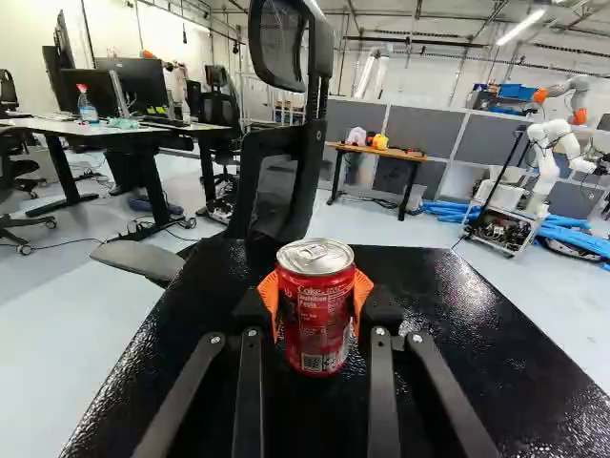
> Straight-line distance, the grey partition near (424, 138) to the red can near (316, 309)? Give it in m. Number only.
2.99
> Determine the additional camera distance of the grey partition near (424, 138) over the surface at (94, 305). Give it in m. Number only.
1.37
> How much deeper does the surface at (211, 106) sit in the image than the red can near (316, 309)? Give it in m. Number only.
2.09
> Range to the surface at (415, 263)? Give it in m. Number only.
0.39
